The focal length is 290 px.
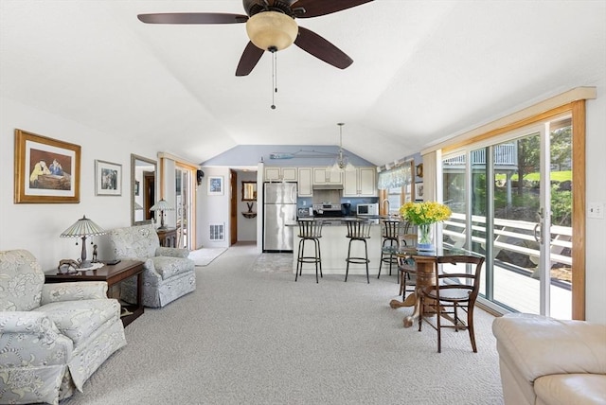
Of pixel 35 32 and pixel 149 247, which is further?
pixel 149 247

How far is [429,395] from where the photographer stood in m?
1.90

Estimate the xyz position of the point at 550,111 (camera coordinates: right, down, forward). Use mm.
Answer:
(2132, -787, 2479)

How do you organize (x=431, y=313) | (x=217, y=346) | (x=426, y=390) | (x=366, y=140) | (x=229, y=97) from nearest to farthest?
(x=426, y=390) → (x=217, y=346) → (x=431, y=313) → (x=229, y=97) → (x=366, y=140)

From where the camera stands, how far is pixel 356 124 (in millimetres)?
5266

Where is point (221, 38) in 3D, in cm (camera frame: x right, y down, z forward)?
(-71, -143, 250)

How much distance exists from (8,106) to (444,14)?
359cm

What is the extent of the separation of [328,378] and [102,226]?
3.37 metres

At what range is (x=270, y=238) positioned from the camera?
703 cm

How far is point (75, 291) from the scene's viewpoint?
2.33m

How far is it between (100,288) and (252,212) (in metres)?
6.35

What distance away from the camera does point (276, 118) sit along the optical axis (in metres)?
4.97

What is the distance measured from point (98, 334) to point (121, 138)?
116 inches

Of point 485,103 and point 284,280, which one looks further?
point 284,280

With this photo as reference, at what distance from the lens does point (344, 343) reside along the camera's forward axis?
258cm

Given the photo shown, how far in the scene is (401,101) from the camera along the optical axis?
3.67m

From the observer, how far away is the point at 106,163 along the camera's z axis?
3.78 metres

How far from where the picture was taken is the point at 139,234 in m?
3.85

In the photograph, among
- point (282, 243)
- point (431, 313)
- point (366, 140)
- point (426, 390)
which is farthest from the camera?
point (282, 243)

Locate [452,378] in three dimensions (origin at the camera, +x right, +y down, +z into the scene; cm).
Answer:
(107, 127, 207)

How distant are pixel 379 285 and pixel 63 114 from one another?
14.5 feet

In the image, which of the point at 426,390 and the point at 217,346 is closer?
the point at 426,390

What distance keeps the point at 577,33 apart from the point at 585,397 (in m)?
2.08
